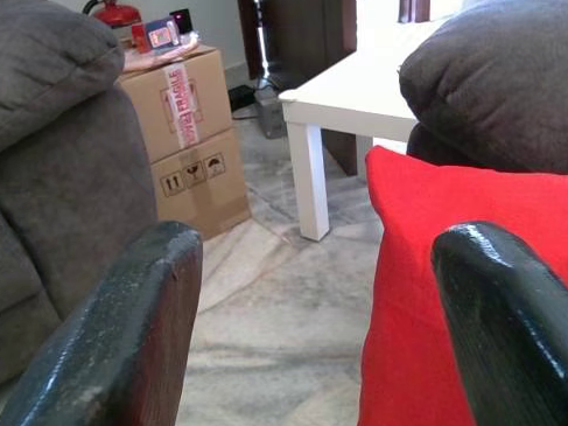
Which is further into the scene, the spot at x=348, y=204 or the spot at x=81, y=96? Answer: The spot at x=348, y=204.
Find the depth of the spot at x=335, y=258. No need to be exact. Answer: ~98 cm.
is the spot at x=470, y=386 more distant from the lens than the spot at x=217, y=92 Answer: No.
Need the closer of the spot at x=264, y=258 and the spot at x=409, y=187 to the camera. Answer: The spot at x=409, y=187.
